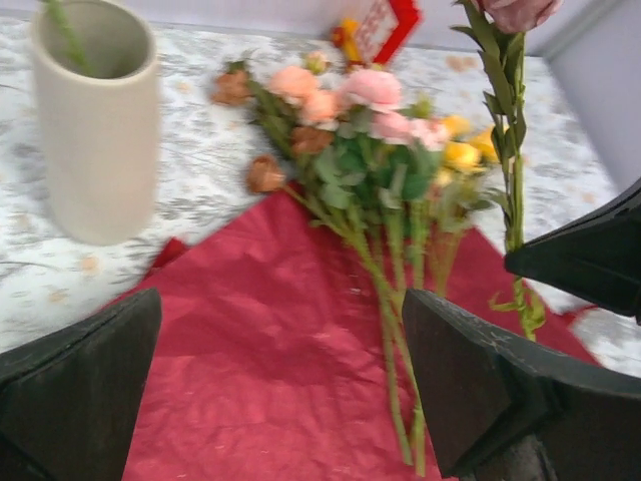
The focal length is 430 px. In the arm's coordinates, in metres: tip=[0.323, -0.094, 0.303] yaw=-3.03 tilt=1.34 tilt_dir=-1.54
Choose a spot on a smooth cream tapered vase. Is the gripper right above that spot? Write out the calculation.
Smooth cream tapered vase: pixel (98, 109)
Spot straight below the gripper: (176, 393)
Gap right in the image ≈ -0.087 m
Gap up in the image ≈ 0.139 m
Image right, in the arm's axes = (cos(yaw), sin(yaw)) = (cos(-3.03), sin(-3.03)) = (-0.994, -0.111)
Image up, in the arm's axes = (-sin(yaw), cos(yaw)) = (0.111, -0.994)
Move = gap right · image right + gap up · image up = -0.087 · (-0.994, -0.111) + 0.139 · (0.111, -0.994) = (0.102, -0.129) m
New position = tip + move = (0.323, -0.094) + (0.102, -0.129) = (0.425, -0.223) m
Distance to move = √(0.102² + (-0.129)²) = 0.164 m
Lined up (within 0.02 m)? 0.164 ≥ 0.02, so no
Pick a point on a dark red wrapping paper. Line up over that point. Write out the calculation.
Dark red wrapping paper: pixel (265, 403)
Spot straight below the gripper: (176, 393)
Gap right in the image ≈ 0.085 m
Gap up in the image ≈ -0.004 m
Image right, in the arm's axes = (cos(yaw), sin(yaw)) = (cos(-3.03), sin(-3.03)) = (-0.994, -0.111)
Image up, in the arm's axes = (-sin(yaw), cos(yaw)) = (0.111, -0.994)
Move = gap right · image right + gap up · image up = 0.085 · (-0.994, -0.111) + (-0.004) · (0.111, -0.994) = (-0.085, -0.005) m
New position = tip + move = (0.323, -0.094) + (-0.085, -0.005) = (0.238, -0.099) m
Distance to move = √((-0.085)² + (-0.005)²) = 0.085 m
Lined up before the move (within 0.02 m)? 0.085 ≥ 0.02, so no
